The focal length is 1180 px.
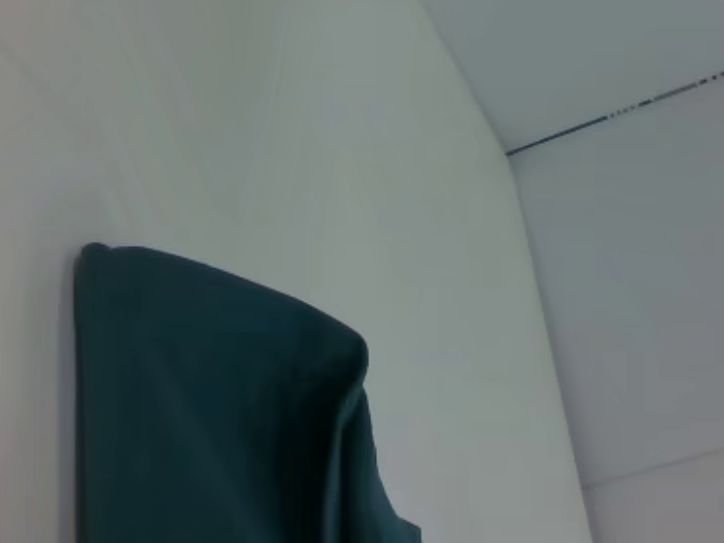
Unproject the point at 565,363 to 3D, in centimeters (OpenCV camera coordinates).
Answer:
(18.2, 8.2, 107.3)

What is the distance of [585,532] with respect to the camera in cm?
96.0

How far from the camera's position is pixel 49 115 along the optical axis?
37.1 cm

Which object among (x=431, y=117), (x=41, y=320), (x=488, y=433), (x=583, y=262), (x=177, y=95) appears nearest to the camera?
(x=41, y=320)

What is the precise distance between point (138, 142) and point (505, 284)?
0.603m

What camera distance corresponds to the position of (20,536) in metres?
0.294

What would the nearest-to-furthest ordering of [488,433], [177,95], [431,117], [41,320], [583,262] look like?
1. [41,320]
2. [177,95]
3. [488,433]
4. [431,117]
5. [583,262]

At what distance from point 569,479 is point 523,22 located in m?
0.412

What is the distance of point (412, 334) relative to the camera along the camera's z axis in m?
0.680

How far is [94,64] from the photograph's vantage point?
41.2cm

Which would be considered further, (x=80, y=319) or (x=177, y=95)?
(x=177, y=95)

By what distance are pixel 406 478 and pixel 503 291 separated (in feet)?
1.339

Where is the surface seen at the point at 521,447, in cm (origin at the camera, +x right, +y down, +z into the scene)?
(11.2, 12.4, 84.7)

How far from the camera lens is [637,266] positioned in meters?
1.083

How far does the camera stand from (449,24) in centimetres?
107.8

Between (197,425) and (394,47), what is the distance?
1.924 feet

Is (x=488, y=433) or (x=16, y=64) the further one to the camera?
(x=488, y=433)

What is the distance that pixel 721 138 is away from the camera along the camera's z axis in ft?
3.609

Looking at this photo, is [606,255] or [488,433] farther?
[606,255]

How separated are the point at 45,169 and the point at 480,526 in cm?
39.8

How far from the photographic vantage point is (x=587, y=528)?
3.205 ft

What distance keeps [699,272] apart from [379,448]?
569mm

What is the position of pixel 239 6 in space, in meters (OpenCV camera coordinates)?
(-0.061, -0.133, 0.585)
